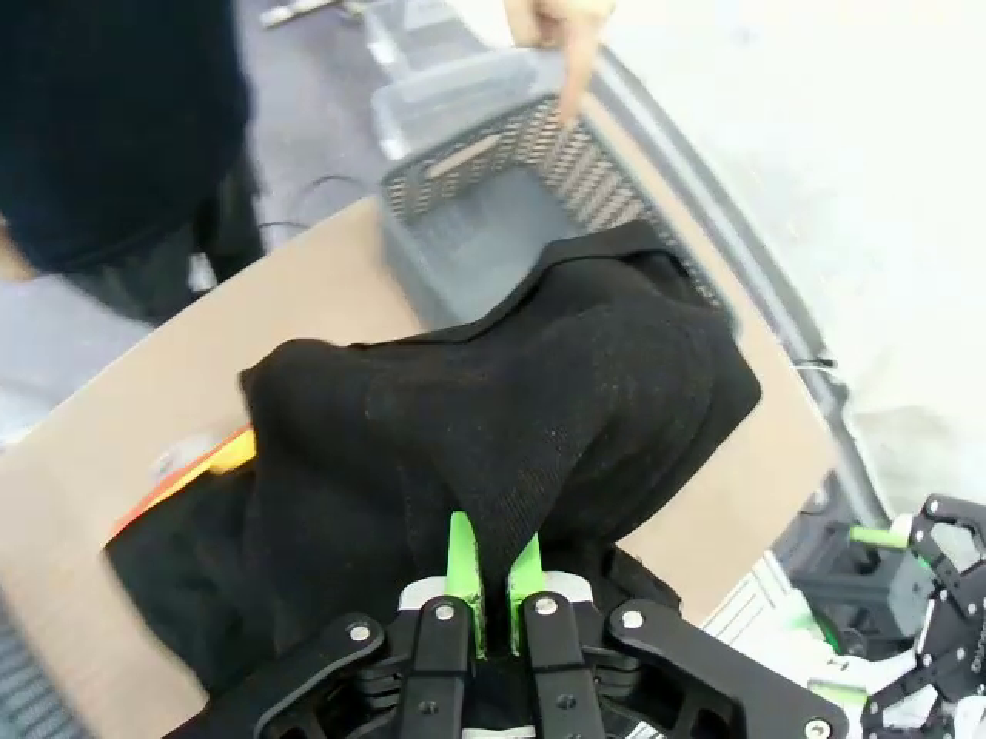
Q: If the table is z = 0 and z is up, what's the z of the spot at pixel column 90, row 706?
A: 0 millimeters
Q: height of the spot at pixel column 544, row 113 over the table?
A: 97 millimeters
